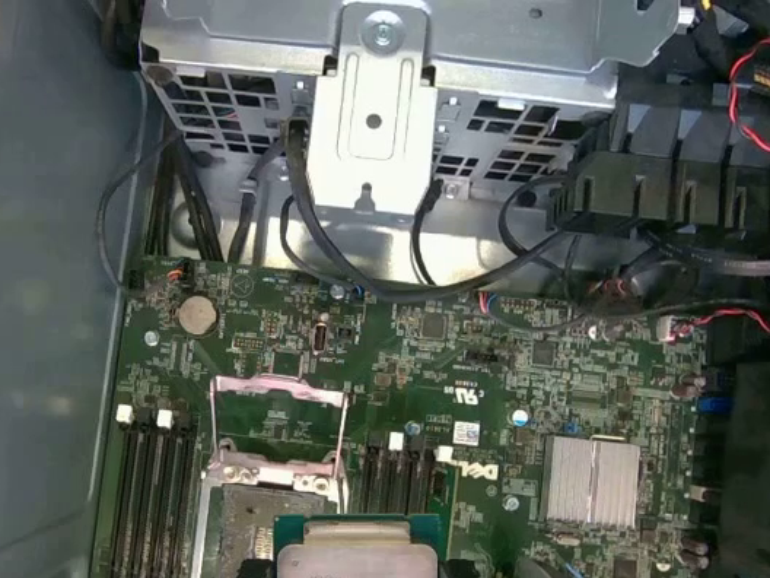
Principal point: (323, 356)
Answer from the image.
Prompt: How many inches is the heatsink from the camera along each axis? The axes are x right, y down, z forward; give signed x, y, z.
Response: (5.2, 2.3, 11.3)

